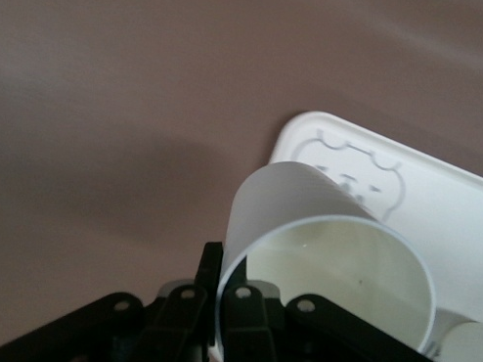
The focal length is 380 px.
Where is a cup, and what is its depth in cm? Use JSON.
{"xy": [307, 239], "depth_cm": 21.3}
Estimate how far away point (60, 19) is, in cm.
30.4
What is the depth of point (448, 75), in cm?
33.5
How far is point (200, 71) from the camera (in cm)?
31.4
